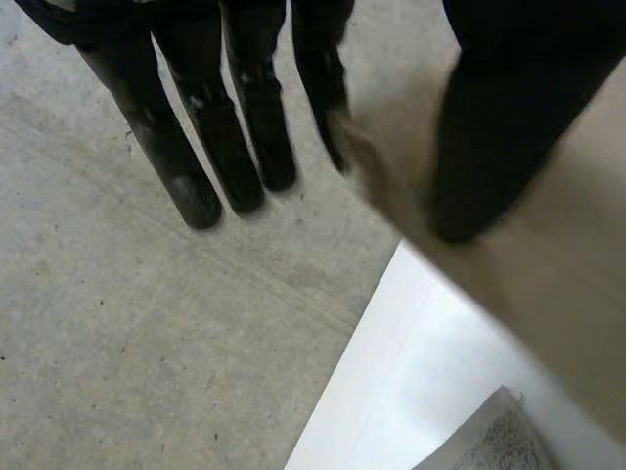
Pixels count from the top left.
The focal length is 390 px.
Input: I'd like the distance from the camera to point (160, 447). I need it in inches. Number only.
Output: 18.9
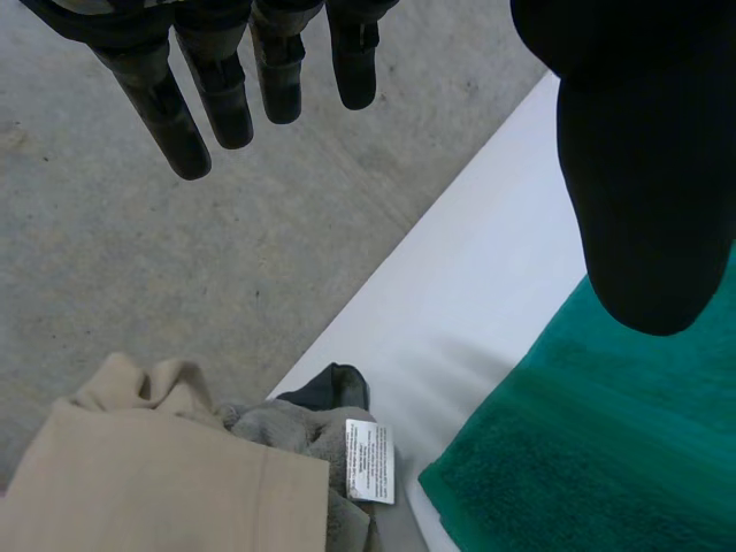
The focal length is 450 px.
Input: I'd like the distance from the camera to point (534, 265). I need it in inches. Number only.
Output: 13.5
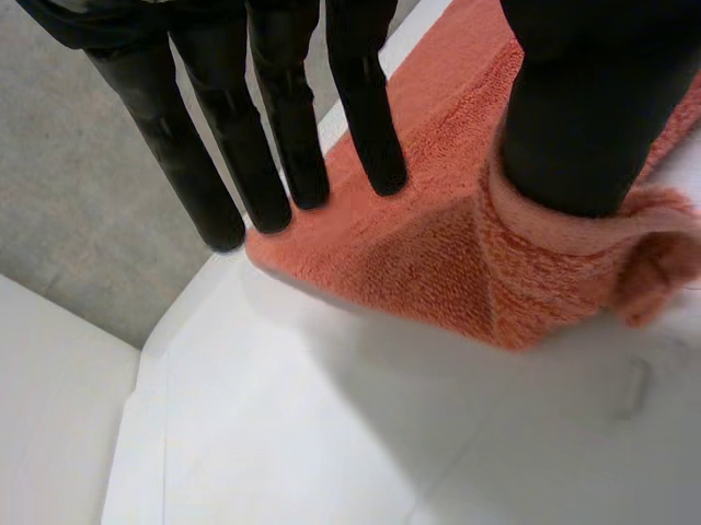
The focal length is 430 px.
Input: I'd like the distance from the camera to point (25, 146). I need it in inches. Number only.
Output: 20.1
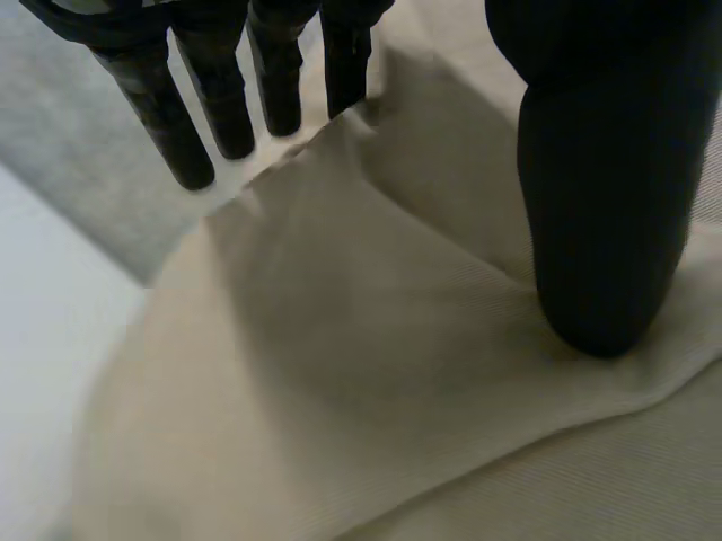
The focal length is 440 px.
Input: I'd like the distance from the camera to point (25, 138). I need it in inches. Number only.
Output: 17.1
